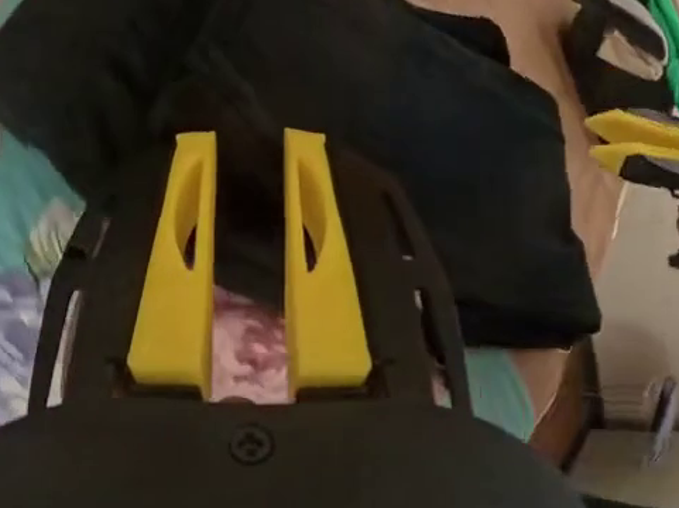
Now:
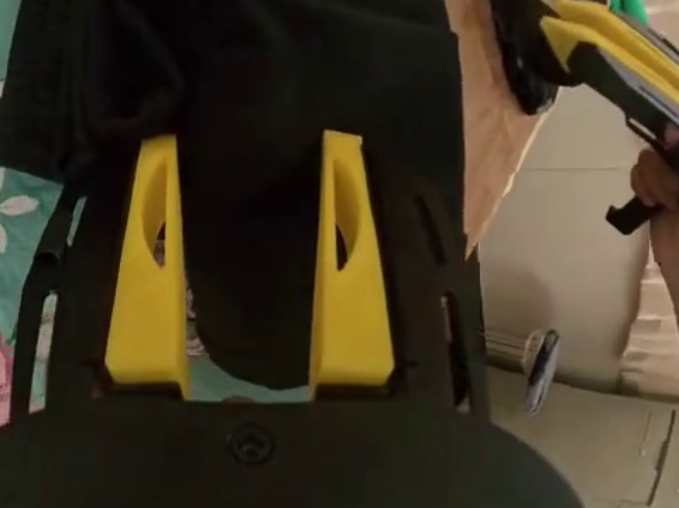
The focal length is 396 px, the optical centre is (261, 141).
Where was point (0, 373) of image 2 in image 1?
hidden
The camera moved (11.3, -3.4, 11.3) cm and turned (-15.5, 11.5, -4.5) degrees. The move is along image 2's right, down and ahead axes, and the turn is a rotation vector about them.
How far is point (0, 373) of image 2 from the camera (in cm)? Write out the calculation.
Match in image 1: hidden, so can't triangulate
Depth ≈ 16.2 cm
